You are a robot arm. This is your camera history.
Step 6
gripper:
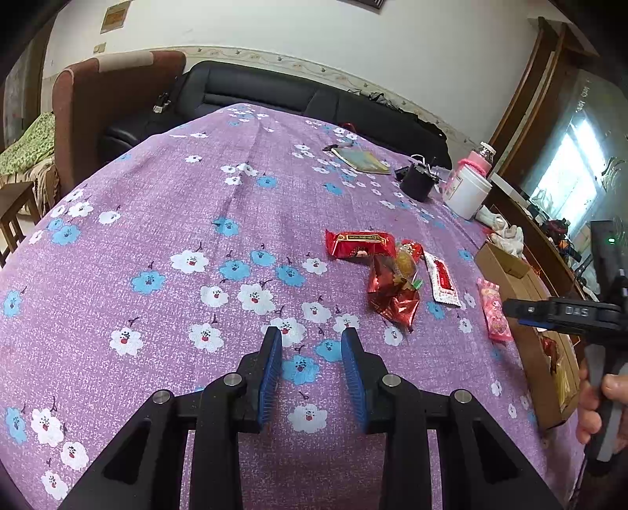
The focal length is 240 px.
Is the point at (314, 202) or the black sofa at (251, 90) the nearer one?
Should be the point at (314, 202).
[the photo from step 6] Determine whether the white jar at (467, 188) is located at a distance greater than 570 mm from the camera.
No.
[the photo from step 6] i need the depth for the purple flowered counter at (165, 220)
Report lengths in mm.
171 mm or so.
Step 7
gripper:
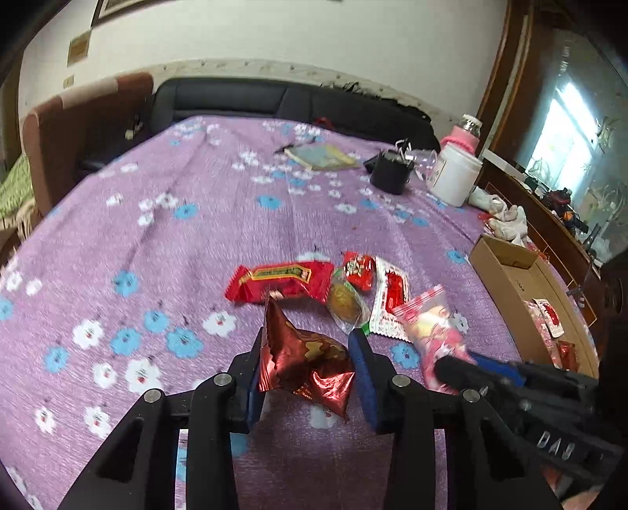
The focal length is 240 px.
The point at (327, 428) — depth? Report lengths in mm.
Looks like 110 mm.
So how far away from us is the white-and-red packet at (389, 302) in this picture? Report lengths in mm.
177 mm, roughly.
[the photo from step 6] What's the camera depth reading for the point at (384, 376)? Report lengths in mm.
Depth: 79 mm.
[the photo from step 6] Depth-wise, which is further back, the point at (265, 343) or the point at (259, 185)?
Looks like the point at (259, 185).
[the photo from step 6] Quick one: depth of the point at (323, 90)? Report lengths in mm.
Around 1131 mm.
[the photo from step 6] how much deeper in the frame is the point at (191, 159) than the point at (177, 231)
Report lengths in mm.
71 mm behind.
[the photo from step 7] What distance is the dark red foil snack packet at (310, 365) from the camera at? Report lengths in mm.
Roughly 101 mm.
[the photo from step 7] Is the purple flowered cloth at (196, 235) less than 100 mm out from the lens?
No.
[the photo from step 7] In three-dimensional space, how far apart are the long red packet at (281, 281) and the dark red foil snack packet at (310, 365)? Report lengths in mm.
The distance is about 61 mm.
